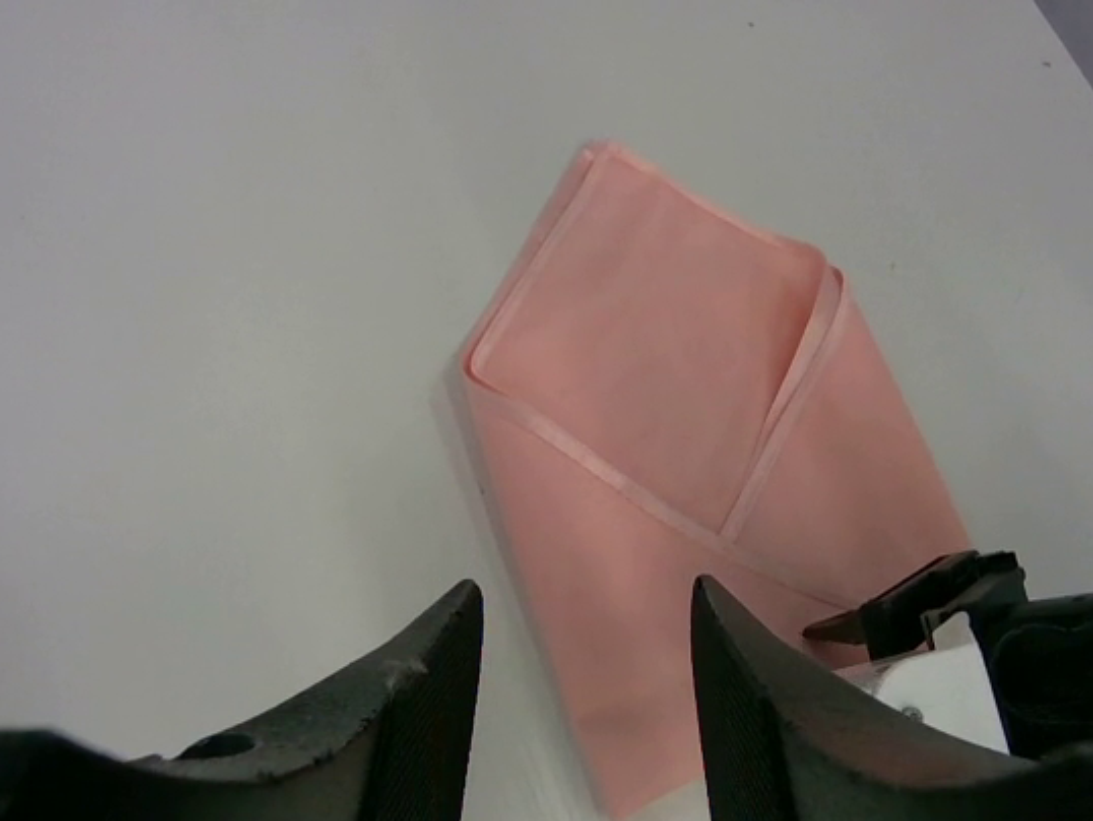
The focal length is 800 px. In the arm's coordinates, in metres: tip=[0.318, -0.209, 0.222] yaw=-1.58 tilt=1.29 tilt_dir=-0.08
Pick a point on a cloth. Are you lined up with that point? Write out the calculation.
Cloth: at (687, 407)
Where the gripper would land if lowered vertically: (457, 725)
Error right in the picture ~ 0.108 m
Error up in the picture ~ 0.164 m
Picture right, in the arm's axes = (cos(yaw), sin(yaw)) = (cos(-1.58), sin(-1.58)) = (-0.009, -1.000)
Picture up, in the arm's axes = (-sin(yaw), cos(yaw)) = (1.000, -0.009)
Move = error right * picture right + error up * picture up = 0.108 * (-0.009, -1.000) + 0.164 * (1.000, -0.009) = (0.163, -0.109) m
Goal = tip + move = (0.318, -0.209) + (0.163, -0.109) = (0.481, -0.318) m
Distance to move = sqrt(0.163**2 + (-0.109)**2) = 0.196 m
Lined up (within 0.02 m)? 0.196 >= 0.02, so no
